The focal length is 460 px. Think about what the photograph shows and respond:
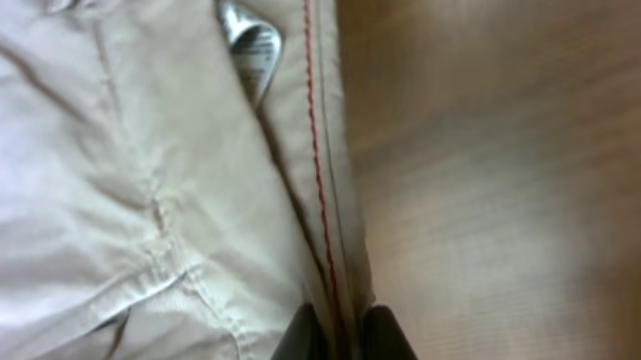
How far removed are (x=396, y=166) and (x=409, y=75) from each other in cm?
4.8

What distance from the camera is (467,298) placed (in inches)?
10.15

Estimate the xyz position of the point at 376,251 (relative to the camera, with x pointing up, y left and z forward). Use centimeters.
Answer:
(-4.1, -3.2, 26.5)

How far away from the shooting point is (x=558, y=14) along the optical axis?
18.9 cm

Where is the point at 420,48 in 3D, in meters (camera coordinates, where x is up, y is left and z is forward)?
(0.062, -0.047, 0.212)

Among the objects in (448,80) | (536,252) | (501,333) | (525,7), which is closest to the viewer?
(525,7)

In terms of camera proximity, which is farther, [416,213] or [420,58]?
[416,213]

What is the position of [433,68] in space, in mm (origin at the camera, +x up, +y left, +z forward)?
(53, -54, 214)

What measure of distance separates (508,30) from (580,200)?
9.0 cm

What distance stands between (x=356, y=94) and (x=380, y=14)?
4.0 centimetres

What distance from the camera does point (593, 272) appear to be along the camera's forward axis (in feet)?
0.752

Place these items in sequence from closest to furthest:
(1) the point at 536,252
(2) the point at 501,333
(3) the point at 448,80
(3) the point at 448,80 < (1) the point at 536,252 < (2) the point at 501,333

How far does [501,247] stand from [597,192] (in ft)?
0.178

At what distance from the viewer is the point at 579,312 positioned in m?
0.240

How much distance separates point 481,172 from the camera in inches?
8.92

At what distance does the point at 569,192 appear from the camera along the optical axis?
0.713 feet

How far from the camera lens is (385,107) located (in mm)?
229

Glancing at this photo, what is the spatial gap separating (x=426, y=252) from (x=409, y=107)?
84 millimetres

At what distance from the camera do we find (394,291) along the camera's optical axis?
271 mm

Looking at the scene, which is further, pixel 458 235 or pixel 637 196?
pixel 458 235

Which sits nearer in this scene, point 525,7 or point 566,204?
point 525,7

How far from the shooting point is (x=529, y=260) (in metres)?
0.237

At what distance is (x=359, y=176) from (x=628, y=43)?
0.138 meters
